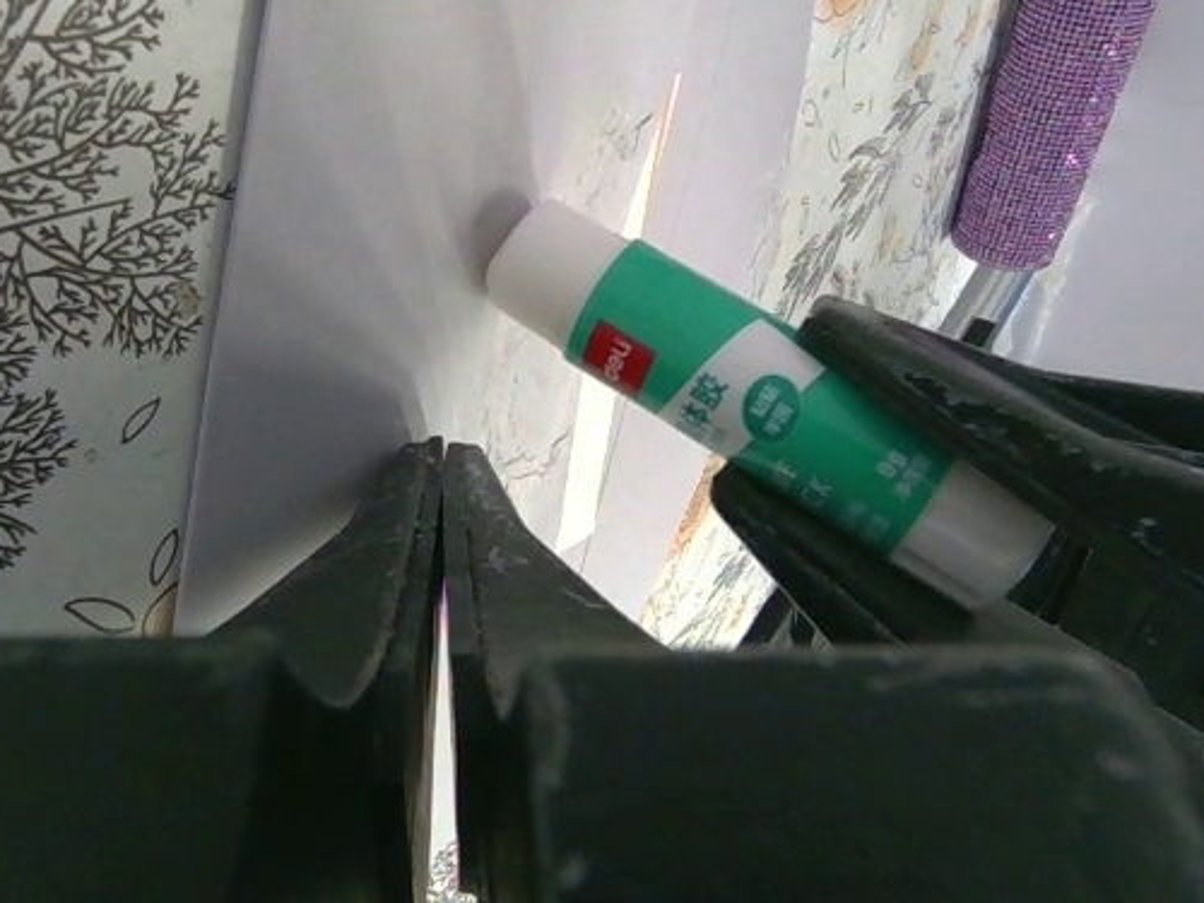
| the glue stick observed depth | 5.0 inches. |
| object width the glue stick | 0.6 inches. |
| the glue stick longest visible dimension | 3.0 inches. |
